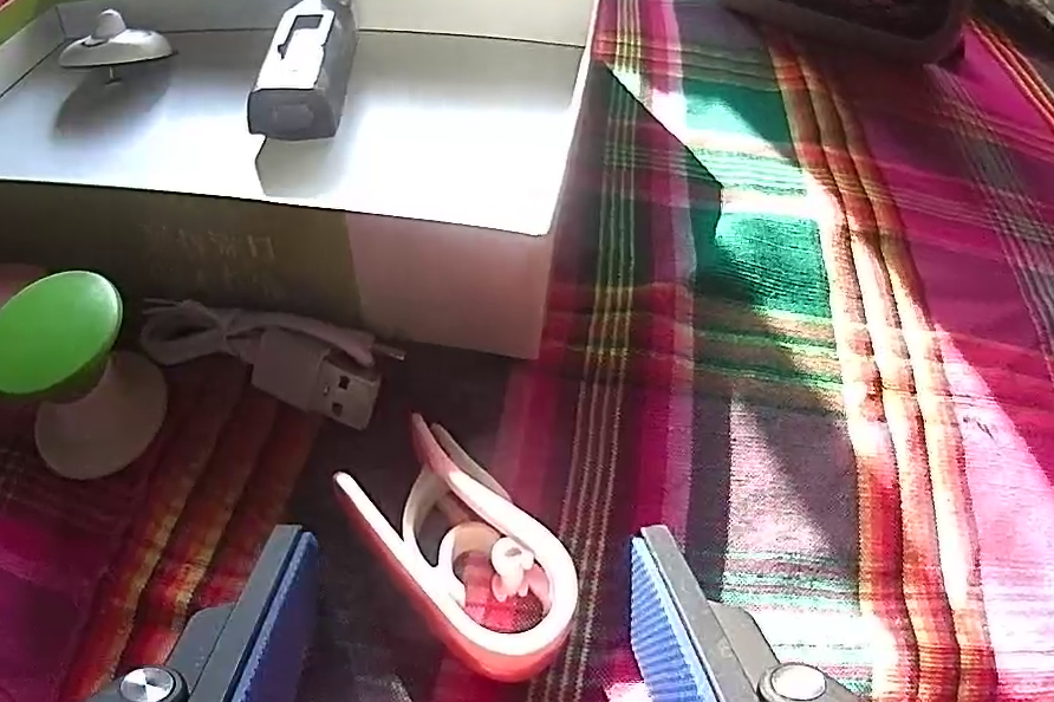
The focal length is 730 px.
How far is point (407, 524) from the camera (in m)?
0.12
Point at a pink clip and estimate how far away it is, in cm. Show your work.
Pixel: (512, 557)
Edge pixels: (410, 595), (520, 509)
Span in pixels = √((520 - 410)² + (595 - 509)²) = 140 px
True span ≈ 2.3 cm
Distance from the camera = focal length × true span / span in pixels = 730 × 2.3 / 140 = 12.0 cm
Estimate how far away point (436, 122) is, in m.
0.21
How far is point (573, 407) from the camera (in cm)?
14.9
